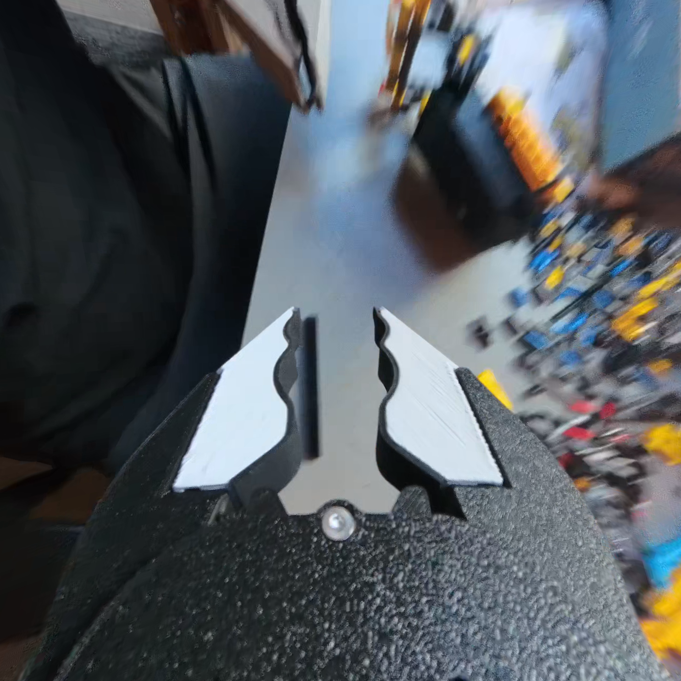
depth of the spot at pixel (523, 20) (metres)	0.239
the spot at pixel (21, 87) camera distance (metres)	0.155
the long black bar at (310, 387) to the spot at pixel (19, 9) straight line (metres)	0.278
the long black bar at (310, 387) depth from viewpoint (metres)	0.210
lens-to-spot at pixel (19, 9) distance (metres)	0.162
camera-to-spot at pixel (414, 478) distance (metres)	0.068
